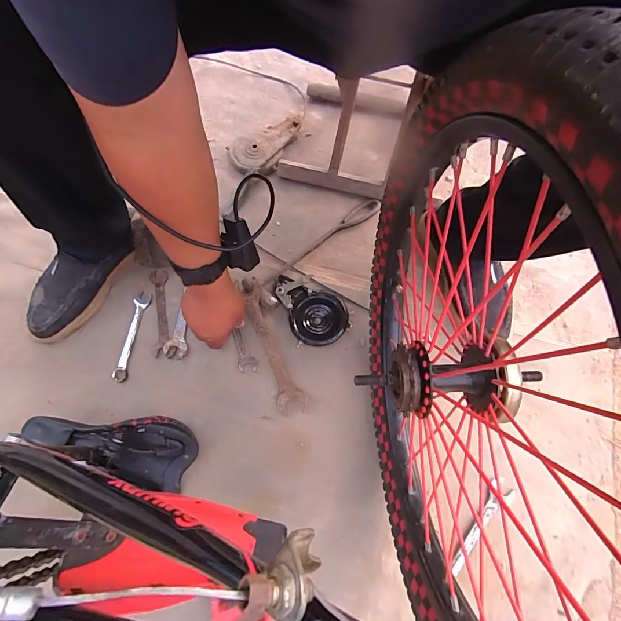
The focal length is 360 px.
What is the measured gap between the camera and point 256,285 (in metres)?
0.596

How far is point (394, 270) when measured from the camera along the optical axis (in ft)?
1.586

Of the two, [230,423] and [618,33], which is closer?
[618,33]

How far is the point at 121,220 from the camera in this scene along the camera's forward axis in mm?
521

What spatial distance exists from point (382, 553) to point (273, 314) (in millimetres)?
382

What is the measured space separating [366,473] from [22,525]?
415mm

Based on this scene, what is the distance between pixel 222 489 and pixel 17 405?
339 millimetres

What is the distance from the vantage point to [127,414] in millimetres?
549

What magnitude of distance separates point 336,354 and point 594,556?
0.446m

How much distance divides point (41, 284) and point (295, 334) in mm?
423

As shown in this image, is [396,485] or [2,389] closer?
[396,485]

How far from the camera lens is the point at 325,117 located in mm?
756

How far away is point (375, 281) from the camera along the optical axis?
1.708ft

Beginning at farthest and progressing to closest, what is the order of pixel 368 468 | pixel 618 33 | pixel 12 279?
pixel 12 279, pixel 368 468, pixel 618 33

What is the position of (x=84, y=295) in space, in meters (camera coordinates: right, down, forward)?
(-0.367, -0.024, 0.580)

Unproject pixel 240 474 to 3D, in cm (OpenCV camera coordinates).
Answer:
(-10.2, 24.0, 52.0)

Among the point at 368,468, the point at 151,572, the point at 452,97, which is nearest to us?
the point at 452,97

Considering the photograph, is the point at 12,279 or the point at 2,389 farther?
the point at 12,279

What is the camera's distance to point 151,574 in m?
0.308

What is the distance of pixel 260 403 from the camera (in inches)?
22.14

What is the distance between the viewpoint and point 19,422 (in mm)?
531

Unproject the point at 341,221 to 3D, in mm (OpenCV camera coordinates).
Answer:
(59, -168, 672)

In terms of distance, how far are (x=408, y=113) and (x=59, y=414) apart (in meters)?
0.740
